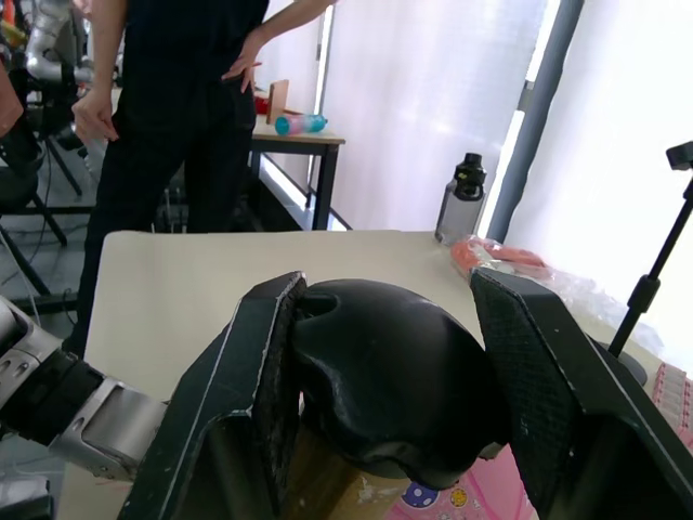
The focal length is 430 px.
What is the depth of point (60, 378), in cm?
29.7
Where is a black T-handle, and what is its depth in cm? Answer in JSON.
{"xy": [390, 379], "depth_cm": 7.0}
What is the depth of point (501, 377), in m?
0.079
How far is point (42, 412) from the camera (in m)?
0.288
